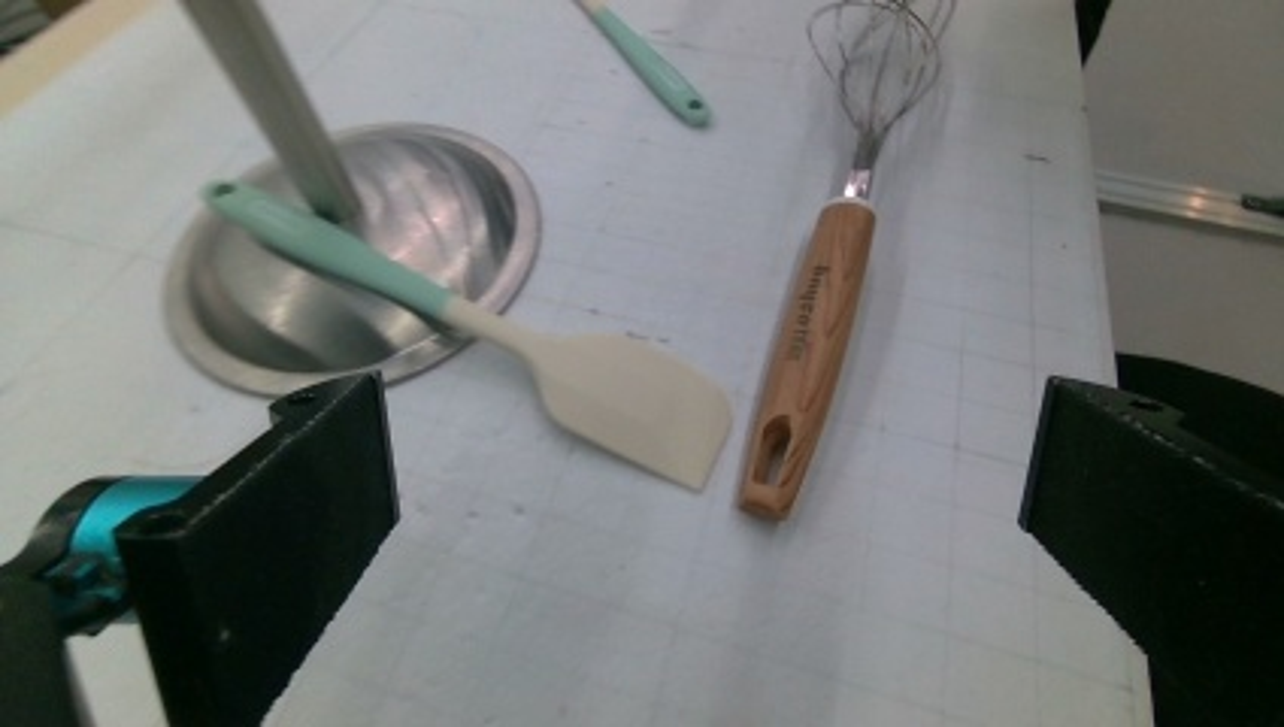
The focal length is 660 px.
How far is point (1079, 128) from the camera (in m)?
0.299
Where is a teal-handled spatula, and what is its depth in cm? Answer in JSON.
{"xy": [622, 392], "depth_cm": 22.0}
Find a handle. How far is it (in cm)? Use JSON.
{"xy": [804, 368], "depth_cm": 20.7}
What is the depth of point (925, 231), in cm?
26.5
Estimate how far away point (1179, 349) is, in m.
1.032
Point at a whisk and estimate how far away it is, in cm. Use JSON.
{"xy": [870, 37], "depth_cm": 34.4}
